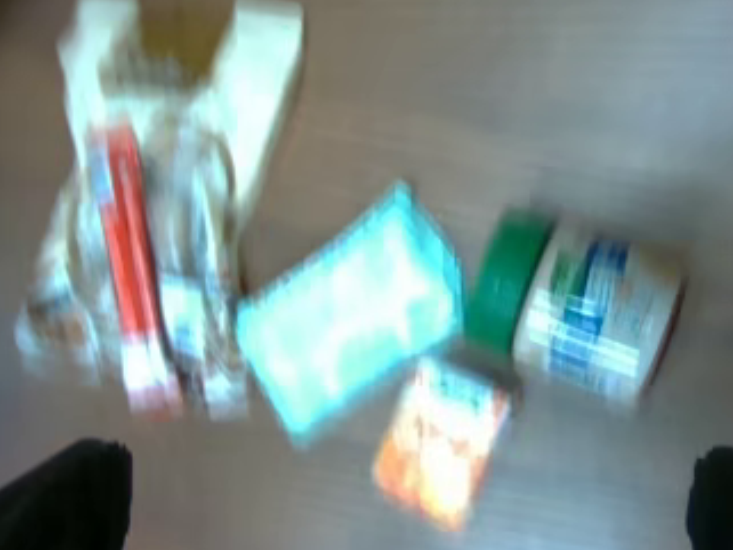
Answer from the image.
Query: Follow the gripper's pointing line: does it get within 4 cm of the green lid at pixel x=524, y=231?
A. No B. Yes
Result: A. No
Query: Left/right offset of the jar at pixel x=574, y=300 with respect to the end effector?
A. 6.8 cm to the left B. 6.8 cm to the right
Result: B. 6.8 cm to the right
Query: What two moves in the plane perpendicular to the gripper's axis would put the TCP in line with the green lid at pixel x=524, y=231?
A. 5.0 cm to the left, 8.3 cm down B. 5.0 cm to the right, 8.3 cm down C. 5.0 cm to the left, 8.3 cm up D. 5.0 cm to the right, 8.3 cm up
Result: B. 5.0 cm to the right, 8.3 cm down
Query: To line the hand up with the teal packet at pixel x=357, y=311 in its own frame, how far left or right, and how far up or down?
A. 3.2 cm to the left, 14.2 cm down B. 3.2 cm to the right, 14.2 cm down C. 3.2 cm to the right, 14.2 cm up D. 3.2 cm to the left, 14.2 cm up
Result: A. 3.2 cm to the left, 14.2 cm down
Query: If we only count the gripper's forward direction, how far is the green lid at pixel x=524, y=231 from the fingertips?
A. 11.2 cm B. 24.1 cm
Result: B. 24.1 cm
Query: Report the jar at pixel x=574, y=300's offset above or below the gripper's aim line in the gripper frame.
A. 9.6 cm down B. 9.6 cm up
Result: A. 9.6 cm down
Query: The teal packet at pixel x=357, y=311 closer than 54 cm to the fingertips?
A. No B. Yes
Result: B. Yes
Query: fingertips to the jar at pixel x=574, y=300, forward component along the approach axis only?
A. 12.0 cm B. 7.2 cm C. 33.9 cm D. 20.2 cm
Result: D. 20.2 cm
